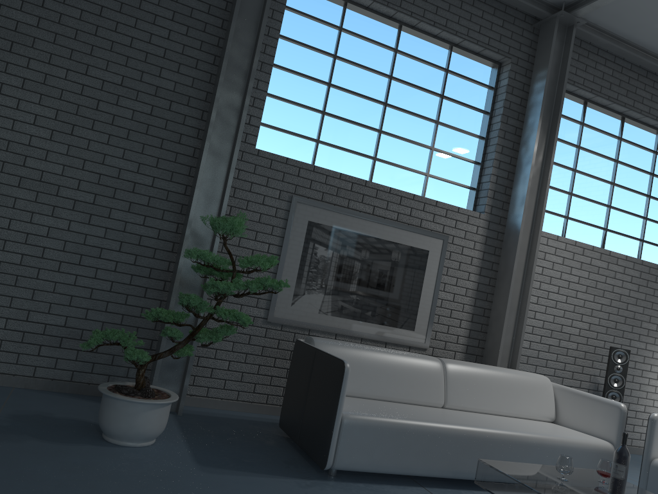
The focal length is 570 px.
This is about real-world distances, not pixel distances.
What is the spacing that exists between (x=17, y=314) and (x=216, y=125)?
1849 mm

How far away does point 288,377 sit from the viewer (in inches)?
155

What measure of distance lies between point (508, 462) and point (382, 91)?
10.6ft

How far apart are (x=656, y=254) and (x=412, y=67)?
140 inches

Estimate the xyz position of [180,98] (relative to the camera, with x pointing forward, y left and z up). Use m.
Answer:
(4.19, 1.09, 1.09)

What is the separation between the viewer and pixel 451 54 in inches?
208

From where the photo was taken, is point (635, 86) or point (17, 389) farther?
point (635, 86)

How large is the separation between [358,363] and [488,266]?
6.41ft

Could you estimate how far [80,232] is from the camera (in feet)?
12.9

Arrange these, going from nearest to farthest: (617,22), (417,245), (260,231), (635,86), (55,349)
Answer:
(55,349) < (260,231) < (417,245) < (617,22) < (635,86)

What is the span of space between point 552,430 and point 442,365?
86 centimetres

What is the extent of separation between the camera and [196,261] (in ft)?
10.1

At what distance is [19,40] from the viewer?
380cm

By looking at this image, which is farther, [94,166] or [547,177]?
[547,177]

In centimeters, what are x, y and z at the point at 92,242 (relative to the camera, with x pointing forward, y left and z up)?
(396, 165, 3)

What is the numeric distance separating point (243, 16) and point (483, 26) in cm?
232

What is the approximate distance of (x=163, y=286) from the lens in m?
4.14

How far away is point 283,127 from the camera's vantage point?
469 cm

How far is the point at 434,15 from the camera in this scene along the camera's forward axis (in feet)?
16.5

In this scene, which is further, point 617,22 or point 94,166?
point 617,22

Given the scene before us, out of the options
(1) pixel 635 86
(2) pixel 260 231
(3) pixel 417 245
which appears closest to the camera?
(2) pixel 260 231

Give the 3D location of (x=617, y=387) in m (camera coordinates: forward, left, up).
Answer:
(5.21, -2.64, -1.28)

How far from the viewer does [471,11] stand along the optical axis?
203 inches
